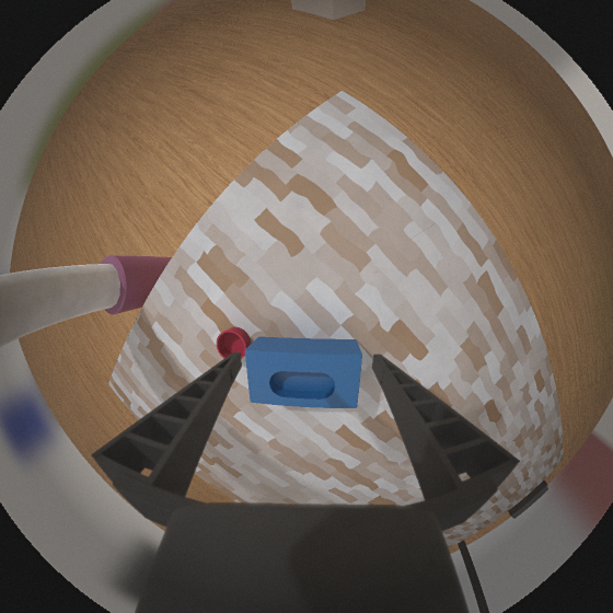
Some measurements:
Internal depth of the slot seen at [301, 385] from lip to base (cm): 1.6 cm
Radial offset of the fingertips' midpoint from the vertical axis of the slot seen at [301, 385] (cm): 5.6 cm
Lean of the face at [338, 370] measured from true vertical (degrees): 90°
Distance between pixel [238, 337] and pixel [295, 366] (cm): 8.7 cm
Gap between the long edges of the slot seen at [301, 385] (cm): 3.0 cm
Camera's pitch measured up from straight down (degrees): 10°
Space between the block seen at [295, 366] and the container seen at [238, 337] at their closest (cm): 1.0 cm
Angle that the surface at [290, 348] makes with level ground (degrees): 88°
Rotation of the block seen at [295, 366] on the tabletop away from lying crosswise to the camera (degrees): 0°
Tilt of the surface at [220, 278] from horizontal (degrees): 0°
